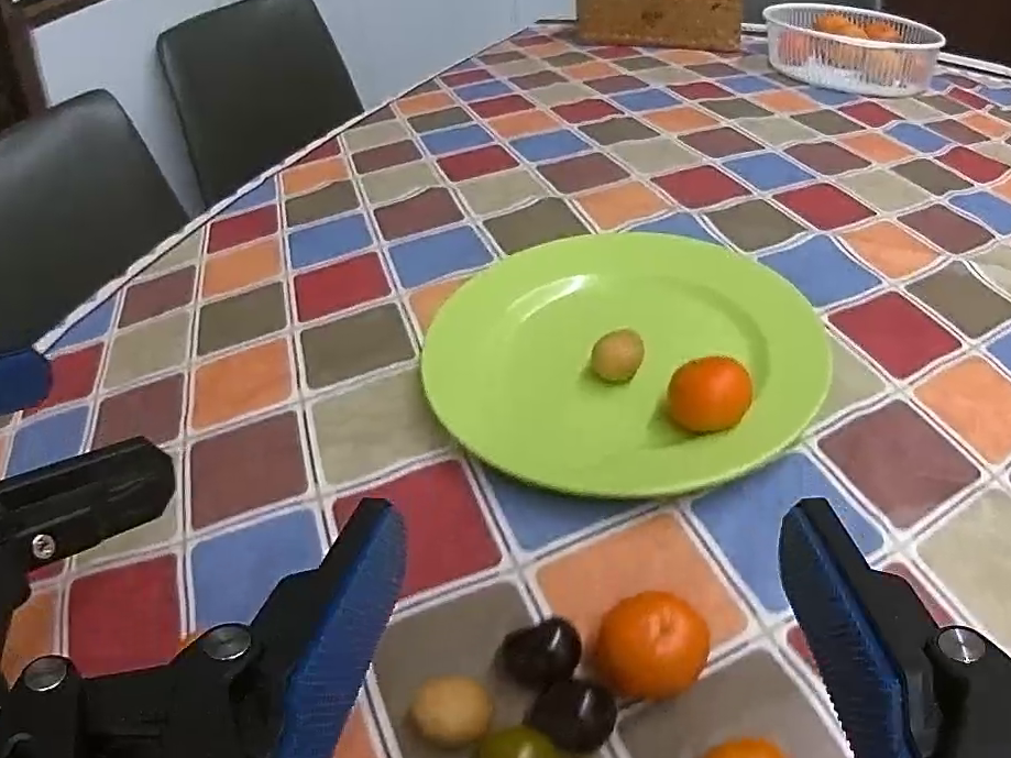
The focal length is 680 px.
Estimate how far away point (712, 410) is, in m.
0.309
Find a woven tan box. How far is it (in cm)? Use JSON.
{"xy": [657, 10], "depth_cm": 94.5}
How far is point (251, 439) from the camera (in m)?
0.336
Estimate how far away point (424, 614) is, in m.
0.255
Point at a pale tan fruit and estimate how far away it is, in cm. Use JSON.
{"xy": [451, 711], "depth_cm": 19.9}
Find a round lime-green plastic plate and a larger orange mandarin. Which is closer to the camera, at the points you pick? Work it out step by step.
Round lime-green plastic plate: at (496, 434), depth ≈ 31.8 cm
Larger orange mandarin: at (651, 645), depth ≈ 21.2 cm
Comparison: 21.2 < 31.8
Closer: larger orange mandarin
